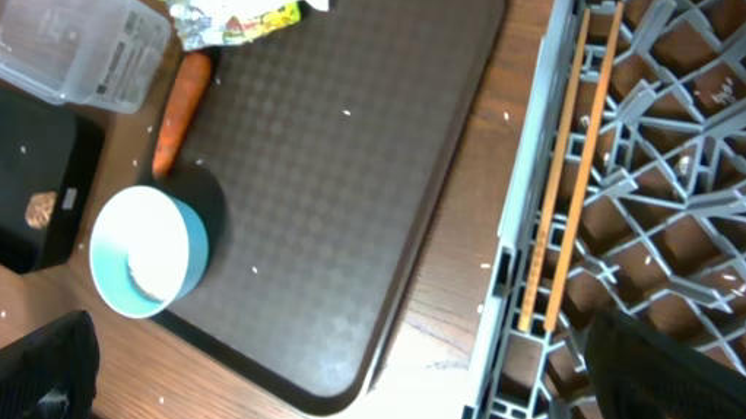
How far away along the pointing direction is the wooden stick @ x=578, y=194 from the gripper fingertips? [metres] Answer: 0.224 m in the pointing direction.
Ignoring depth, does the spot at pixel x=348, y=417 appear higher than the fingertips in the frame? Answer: No.
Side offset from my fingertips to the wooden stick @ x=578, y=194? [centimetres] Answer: For the wooden stick @ x=578, y=194: 16.1 cm to the right.
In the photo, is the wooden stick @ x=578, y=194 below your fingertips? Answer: No.
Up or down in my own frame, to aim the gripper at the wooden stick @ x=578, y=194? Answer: For pointing at the wooden stick @ x=578, y=194, the required vertical shift in the tool frame is down.
